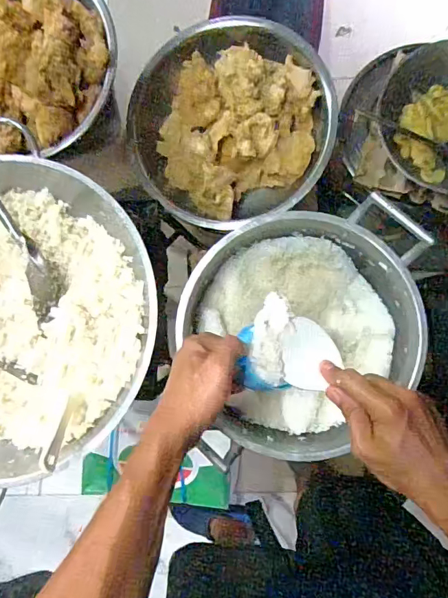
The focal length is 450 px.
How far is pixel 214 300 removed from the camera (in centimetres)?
66.1

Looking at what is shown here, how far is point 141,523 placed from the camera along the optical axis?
342 millimetres

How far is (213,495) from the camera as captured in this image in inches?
46.14

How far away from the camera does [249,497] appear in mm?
1292

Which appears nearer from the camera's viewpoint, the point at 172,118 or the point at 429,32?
the point at 172,118

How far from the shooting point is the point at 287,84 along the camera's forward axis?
90.9 cm

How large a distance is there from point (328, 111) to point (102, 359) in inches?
25.14

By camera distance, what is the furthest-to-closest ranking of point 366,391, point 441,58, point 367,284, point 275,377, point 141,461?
point 441,58 > point 367,284 > point 275,377 > point 366,391 > point 141,461

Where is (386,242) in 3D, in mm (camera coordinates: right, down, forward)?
(205, -71, 561)

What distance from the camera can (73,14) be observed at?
752 mm

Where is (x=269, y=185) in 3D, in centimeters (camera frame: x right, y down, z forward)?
(9.9, -24.6, 96.9)

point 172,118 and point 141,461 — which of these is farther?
point 172,118

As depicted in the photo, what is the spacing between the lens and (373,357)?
66.8cm

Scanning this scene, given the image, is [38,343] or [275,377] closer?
[275,377]

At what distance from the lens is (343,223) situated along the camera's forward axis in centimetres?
58.4

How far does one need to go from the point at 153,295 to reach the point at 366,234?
0.296 m

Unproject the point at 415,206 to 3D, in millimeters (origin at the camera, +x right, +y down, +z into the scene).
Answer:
(406, -196, 946)

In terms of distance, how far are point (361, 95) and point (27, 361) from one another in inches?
33.89

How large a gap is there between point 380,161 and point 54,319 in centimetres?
71.6

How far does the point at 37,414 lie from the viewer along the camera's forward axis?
0.683 meters

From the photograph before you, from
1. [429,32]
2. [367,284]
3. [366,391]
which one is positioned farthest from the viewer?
[429,32]

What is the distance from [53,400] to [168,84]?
669mm

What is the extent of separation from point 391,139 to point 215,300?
55.0cm
